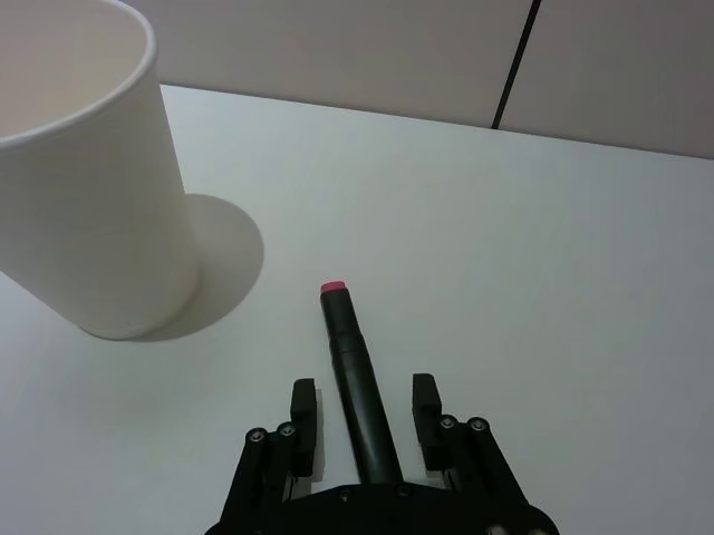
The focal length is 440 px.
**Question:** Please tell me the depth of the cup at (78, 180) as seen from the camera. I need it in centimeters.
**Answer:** Roughly 12 centimeters

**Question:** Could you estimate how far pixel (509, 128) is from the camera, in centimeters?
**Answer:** Roughly 29 centimeters

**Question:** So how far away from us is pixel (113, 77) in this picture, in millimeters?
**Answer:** Roughly 156 millimeters

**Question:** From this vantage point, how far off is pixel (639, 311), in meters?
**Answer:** Roughly 0.21 meters

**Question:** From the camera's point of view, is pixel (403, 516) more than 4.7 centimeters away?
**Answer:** Yes

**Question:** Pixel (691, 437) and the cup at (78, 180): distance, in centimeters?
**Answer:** Roughly 23 centimeters

